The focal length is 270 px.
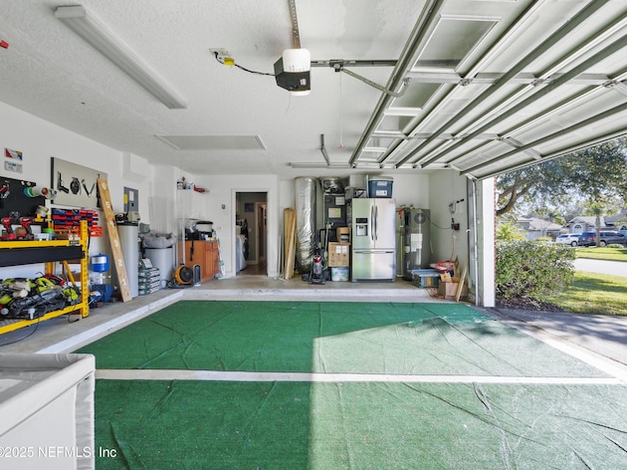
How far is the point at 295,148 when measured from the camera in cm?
486

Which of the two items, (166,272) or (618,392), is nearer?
(618,392)

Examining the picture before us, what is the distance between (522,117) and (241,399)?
3.71m

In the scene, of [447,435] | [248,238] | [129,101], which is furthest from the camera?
[248,238]

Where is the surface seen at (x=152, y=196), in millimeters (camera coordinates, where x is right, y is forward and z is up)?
(-3643, 6056, 868)

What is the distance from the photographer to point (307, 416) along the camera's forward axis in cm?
189

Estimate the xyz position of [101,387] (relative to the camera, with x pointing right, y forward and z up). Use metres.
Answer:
(-1.74, 2.19, -1.25)

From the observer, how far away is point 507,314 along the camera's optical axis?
4256mm

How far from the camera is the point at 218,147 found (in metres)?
4.84

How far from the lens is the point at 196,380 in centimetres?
232

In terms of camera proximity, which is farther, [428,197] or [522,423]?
[428,197]

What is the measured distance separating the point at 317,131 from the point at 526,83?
99.9 inches

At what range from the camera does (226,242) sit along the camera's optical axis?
7.16 metres

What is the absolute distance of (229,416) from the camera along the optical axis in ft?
6.20

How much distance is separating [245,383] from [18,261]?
285 cm

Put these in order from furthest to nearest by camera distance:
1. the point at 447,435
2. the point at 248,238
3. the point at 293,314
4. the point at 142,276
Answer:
the point at 248,238 → the point at 142,276 → the point at 293,314 → the point at 447,435

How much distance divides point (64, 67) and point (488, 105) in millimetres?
4033

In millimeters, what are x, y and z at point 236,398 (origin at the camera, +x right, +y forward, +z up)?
(-602, 2087, -1274)

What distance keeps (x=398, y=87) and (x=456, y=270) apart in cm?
428

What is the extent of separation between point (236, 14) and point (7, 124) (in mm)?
3491

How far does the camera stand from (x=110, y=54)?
90.4 inches

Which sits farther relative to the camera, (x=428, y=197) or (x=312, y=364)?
(x=428, y=197)

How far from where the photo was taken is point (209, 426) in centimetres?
180
